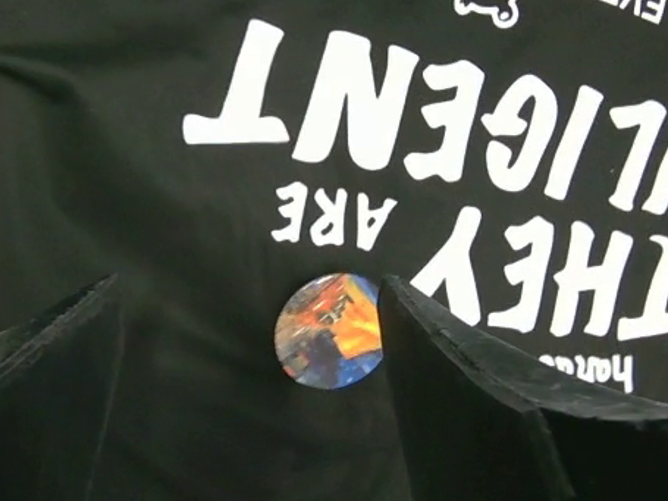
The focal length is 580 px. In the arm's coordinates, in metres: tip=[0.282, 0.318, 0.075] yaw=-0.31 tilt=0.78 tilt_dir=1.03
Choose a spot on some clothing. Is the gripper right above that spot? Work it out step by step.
Clothing: at (276, 78)
Where the gripper would land: (225, 254)
Error right in the image ≈ 0.019 m
Error up in the image ≈ 0.059 m
Image right, in the arm's axes = (cos(yaw), sin(yaw)) = (cos(-0.31), sin(-0.31)) = (0.952, -0.305)
Image up, in the arm's axes = (-sin(yaw), cos(yaw)) = (0.305, 0.952)
Move = error right × image right + error up × image up = 0.019 × (0.952, -0.305) + 0.059 × (0.305, 0.952) = (0.036, 0.050) m
Goal = tip + move = (0.282, 0.318) + (0.036, 0.050) = (0.318, 0.368) m
Distance to move = √(0.036² + 0.050²) = 0.062 m
Lined up (within 0.02 m)? 0.062 ≥ 0.02, so no
